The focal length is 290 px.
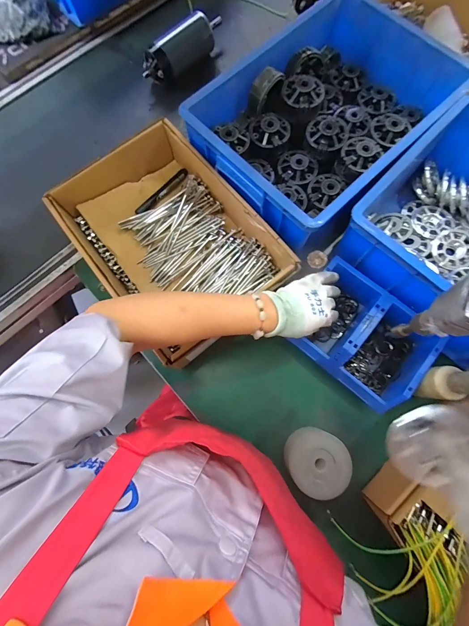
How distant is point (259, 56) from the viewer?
49.4 centimetres

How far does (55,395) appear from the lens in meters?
0.23

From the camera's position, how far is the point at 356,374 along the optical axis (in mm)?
500

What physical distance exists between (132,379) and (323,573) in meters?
0.98

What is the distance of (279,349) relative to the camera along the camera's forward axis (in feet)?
1.68

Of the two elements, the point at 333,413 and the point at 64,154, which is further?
the point at 64,154

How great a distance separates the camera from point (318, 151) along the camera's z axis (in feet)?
1.70

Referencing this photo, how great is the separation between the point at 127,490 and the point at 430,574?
0.39 m

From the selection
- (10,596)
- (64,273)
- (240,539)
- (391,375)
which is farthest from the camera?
(64,273)

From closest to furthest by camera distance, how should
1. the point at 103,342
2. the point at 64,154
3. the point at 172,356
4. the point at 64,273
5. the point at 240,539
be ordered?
the point at 240,539 < the point at 103,342 < the point at 172,356 < the point at 64,273 < the point at 64,154

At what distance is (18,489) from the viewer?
180 millimetres

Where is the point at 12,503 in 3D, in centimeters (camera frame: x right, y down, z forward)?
(-13.3, 11.5, 17.3)

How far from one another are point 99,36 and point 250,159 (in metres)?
0.61

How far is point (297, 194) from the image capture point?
51.1 centimetres

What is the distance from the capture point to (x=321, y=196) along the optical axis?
0.51 meters

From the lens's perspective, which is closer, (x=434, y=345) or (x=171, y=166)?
(x=434, y=345)

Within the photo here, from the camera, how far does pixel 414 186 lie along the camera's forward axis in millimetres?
558

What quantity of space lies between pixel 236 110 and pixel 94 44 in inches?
19.74

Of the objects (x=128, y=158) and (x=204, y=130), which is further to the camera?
(x=128, y=158)

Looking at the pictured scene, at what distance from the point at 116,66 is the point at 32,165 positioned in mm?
310

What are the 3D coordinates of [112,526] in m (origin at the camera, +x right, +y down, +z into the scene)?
(-0.080, 0.141, 0.191)

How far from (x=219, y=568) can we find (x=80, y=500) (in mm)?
108

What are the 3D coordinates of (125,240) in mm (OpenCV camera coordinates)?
(-199, -132, 524)
